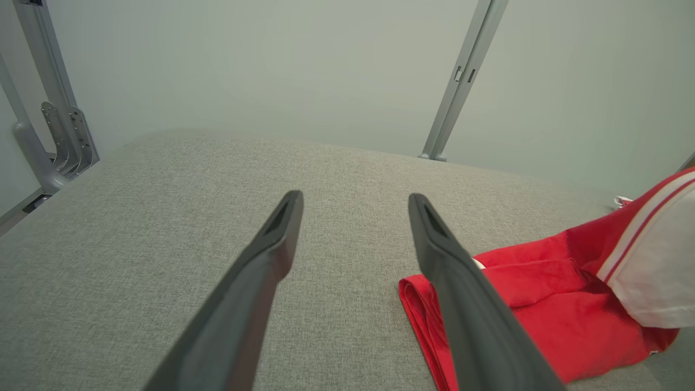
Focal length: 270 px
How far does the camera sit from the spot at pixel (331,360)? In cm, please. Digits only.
18.5
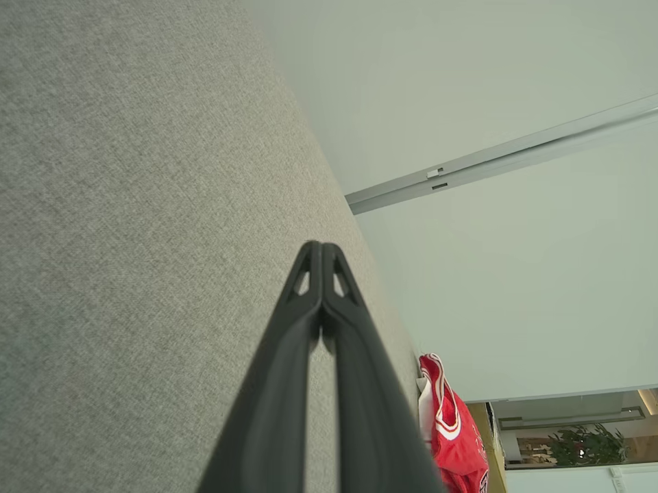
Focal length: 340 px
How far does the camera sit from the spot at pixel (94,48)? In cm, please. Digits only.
15.0
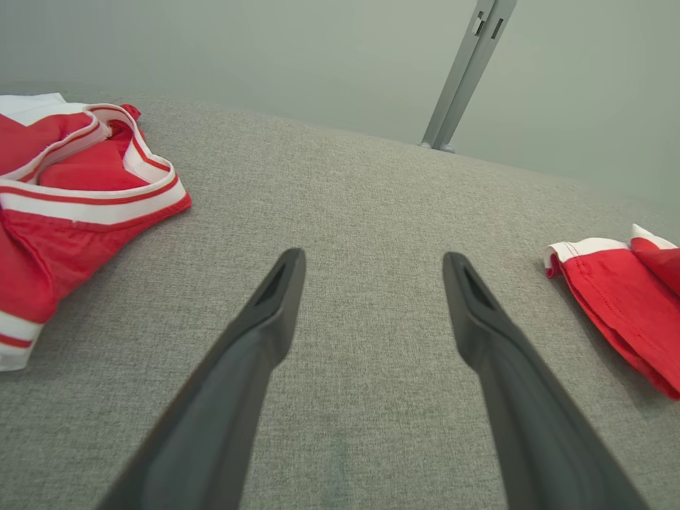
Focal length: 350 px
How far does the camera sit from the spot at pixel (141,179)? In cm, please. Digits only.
21.5
